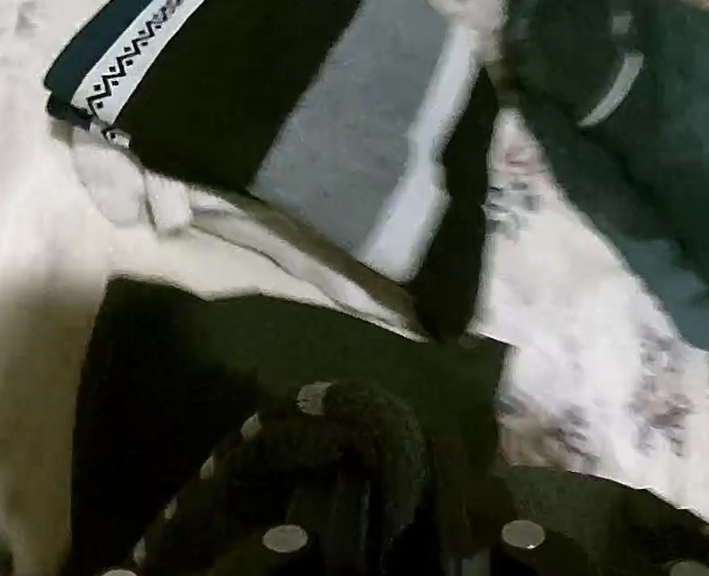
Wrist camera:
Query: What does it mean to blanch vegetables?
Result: Boil briefly, then chill quickly
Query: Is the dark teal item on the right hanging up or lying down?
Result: It is lying down on the pale patterned surface.
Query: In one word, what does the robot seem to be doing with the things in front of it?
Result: Folding
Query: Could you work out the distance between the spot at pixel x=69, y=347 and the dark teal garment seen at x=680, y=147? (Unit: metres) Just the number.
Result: 0.610
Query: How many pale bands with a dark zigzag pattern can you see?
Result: Just one
